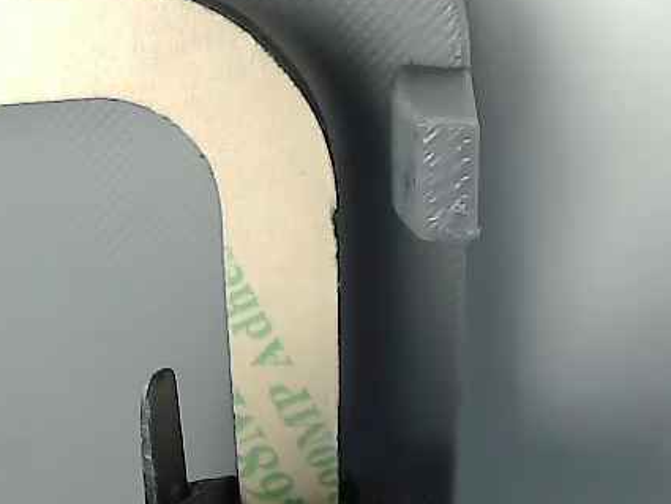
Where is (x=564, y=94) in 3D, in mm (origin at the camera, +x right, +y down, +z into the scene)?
(36, -25, 168)

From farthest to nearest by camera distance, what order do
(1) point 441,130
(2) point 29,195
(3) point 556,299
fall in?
(3) point 556,299, (2) point 29,195, (1) point 441,130

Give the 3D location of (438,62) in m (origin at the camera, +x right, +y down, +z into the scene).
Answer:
(0.011, -0.021, 0.120)

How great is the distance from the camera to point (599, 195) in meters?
0.175

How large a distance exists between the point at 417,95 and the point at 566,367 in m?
0.093

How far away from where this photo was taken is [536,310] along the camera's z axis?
0.605ft

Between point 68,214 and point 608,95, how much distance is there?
0.282 ft

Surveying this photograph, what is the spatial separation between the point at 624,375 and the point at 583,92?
0.053 meters

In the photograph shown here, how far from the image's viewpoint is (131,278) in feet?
0.461

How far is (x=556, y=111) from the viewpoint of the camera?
17.0 cm

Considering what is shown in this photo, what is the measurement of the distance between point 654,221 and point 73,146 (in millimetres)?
97

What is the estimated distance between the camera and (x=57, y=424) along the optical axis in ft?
0.497

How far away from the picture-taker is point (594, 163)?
0.173 metres

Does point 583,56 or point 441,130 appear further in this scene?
point 583,56

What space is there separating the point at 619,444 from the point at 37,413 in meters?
0.106

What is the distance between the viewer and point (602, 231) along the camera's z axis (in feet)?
0.583

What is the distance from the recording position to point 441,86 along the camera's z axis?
0.371 feet

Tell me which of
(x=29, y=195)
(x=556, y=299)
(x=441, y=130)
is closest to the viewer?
(x=441, y=130)

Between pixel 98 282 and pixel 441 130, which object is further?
pixel 98 282

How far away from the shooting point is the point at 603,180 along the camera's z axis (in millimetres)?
174

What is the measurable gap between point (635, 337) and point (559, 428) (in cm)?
2.3

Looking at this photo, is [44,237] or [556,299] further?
[556,299]

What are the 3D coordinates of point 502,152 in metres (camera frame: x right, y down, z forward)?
(0.027, -0.016, 0.173)
